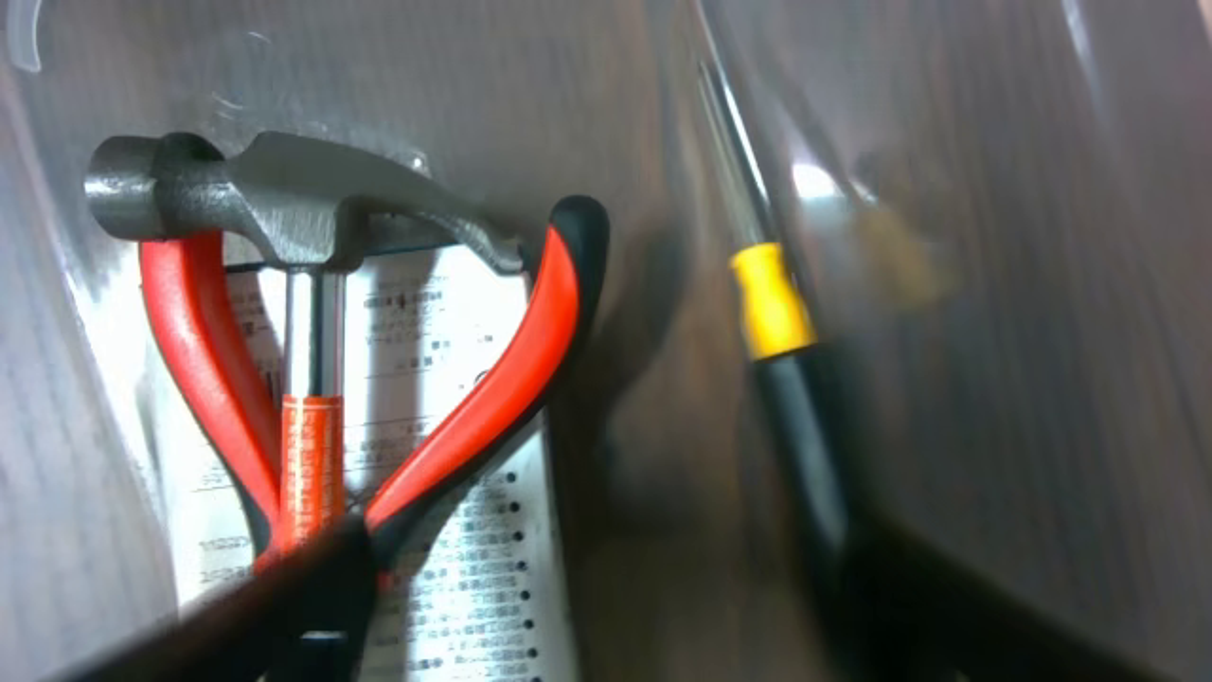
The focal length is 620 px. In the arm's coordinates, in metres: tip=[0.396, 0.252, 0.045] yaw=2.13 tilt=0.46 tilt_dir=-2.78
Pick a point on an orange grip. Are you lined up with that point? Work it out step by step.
Orange grip: pixel (313, 472)
Going straight down, the gripper lands at: (579, 486)
Error right in the image ≈ -0.048 m
Error up in the image ≈ 0.012 m
Image right, in the arm's axes = (cos(yaw), sin(yaw)) = (cos(2.13), sin(2.13)) = (-0.531, 0.848)
Image up, in the arm's axes = (-sin(yaw), cos(yaw)) = (-0.848, -0.531)
Move = error right × image right + error up × image up = -0.048 × (-0.531, 0.848) + 0.012 × (-0.848, -0.531) = (0.015, -0.047) m
Target = tip + move = (0.396, 0.252) + (0.015, -0.047) = (0.411, 0.205) m
Distance to move = √(0.015² + (-0.047)²) = 0.049 m
Lined up (within 0.02 m)? 0.049 ≥ 0.02, so no
